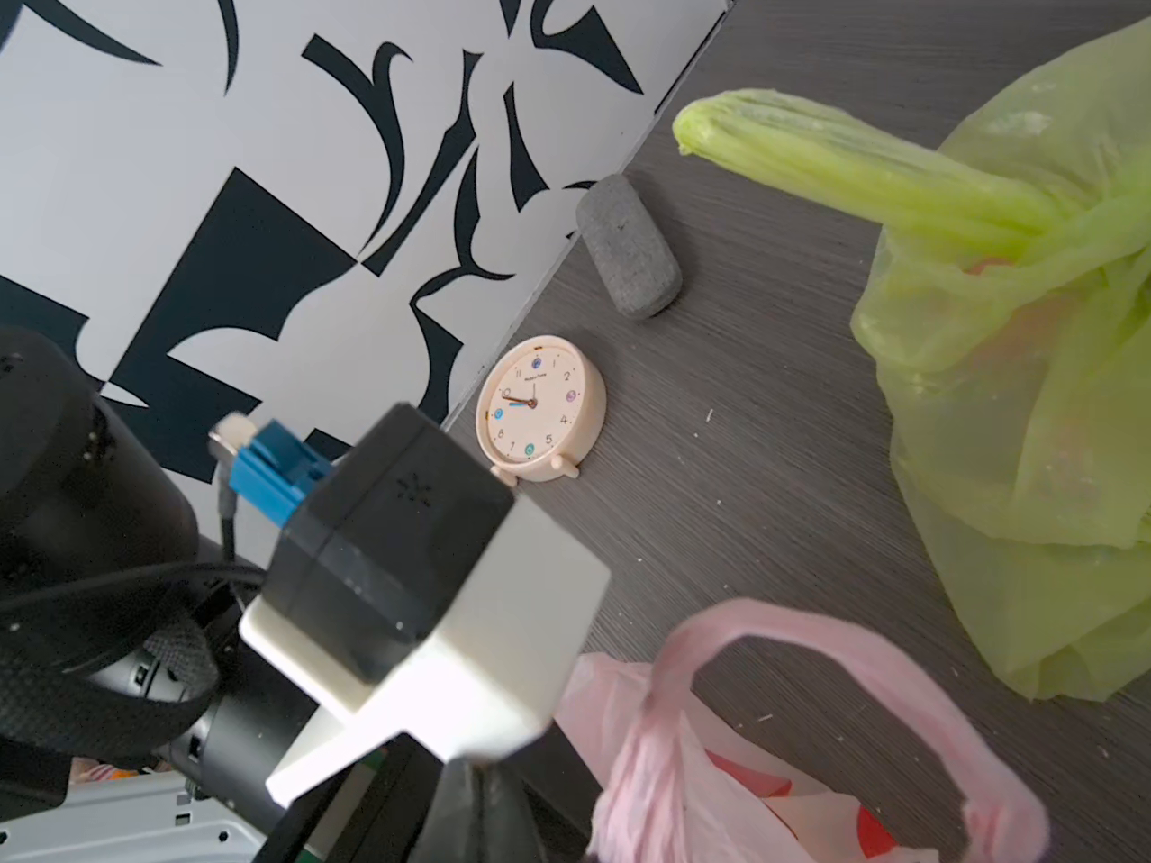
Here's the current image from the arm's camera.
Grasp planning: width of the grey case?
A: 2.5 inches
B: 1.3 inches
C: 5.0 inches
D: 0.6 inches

A

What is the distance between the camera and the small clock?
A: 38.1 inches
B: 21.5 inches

B

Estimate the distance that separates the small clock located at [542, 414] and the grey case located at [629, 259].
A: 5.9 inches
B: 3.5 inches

A

